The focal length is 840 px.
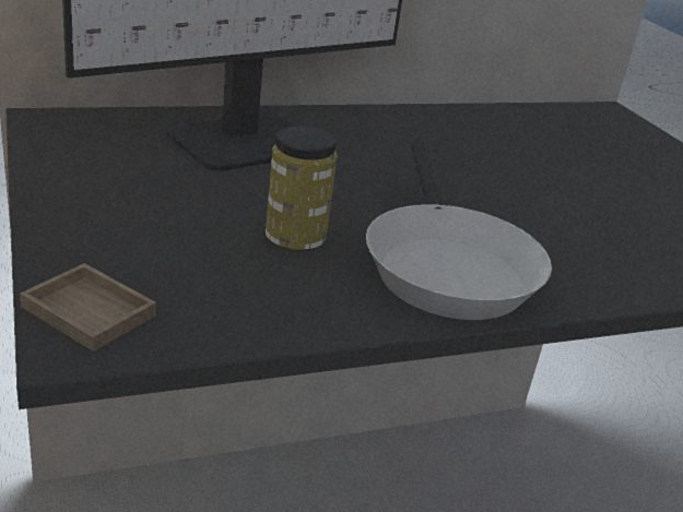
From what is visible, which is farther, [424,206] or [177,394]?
[177,394]

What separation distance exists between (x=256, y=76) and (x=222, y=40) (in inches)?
3.91

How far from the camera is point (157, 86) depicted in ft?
4.876

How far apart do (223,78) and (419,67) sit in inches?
15.30

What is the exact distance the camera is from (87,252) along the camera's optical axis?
104.8 centimetres

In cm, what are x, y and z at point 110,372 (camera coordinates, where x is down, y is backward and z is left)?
(12.0, -85.7, 23.6)

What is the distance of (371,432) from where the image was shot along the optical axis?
6.991 feet

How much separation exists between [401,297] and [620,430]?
1.454m

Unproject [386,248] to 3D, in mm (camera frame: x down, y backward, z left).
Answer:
(-10, -1130, -60)

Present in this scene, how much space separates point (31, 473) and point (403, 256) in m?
1.187

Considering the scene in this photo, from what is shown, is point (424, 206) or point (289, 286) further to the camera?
point (424, 206)

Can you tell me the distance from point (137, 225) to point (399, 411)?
118.2 cm

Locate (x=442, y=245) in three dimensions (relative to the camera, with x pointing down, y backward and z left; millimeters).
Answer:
(-15, -1169, -140)

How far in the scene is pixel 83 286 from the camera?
97.8cm

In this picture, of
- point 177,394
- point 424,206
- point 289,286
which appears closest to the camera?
point 289,286

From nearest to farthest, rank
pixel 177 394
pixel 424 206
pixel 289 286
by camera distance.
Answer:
1. pixel 289 286
2. pixel 424 206
3. pixel 177 394

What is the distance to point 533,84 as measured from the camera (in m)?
1.754

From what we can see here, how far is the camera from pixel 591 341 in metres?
2.615

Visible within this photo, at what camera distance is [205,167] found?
129.7cm

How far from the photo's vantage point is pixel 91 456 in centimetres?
187.4

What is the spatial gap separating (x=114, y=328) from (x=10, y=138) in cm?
55.8

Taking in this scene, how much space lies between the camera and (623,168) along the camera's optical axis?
1.505m
